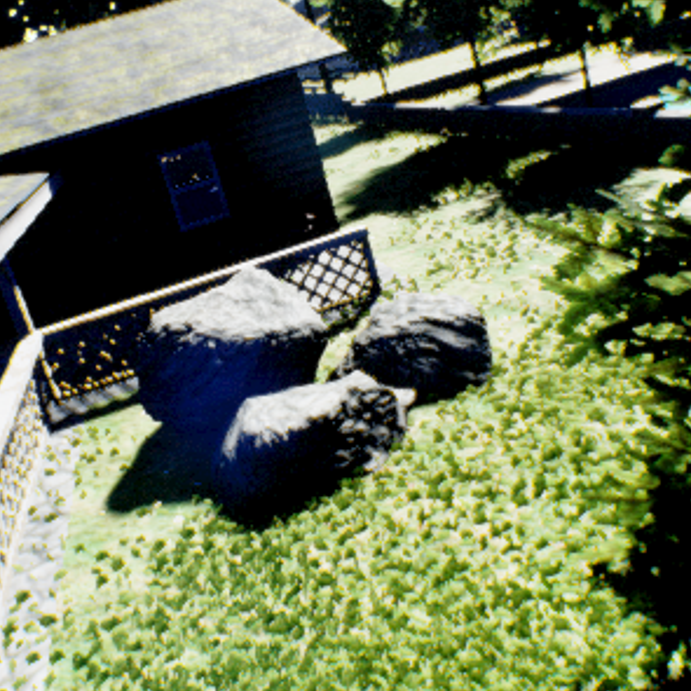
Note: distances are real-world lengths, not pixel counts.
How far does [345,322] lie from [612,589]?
235 inches

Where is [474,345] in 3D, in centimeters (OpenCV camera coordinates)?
(133, -5, 817)

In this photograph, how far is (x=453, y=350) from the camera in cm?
807

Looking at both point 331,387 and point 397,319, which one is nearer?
point 331,387

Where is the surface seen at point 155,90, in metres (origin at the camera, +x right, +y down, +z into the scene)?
(-3.43, -4.63, 12.80)

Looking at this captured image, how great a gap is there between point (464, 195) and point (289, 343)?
8651 millimetres

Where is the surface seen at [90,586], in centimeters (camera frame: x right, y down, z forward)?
(-218, 201, 648)

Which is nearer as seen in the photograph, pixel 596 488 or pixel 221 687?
pixel 221 687

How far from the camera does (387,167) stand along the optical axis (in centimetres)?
2048

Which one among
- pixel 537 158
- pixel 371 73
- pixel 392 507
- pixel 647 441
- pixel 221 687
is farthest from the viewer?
pixel 371 73

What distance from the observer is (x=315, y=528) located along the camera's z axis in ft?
20.9

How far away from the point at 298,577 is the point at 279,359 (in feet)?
8.41

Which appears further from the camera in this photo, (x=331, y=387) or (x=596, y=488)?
(x=331, y=387)

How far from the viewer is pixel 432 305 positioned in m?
8.76

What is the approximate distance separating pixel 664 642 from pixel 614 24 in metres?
15.4

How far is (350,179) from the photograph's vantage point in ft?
66.7

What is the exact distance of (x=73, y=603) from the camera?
6333 millimetres

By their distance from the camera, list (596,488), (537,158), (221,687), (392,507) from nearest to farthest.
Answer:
(221,687) < (596,488) < (392,507) < (537,158)

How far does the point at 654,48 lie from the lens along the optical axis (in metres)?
28.5

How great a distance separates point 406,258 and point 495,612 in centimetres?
800

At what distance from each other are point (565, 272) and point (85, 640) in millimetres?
4515

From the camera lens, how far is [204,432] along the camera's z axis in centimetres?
811

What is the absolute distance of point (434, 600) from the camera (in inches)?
212
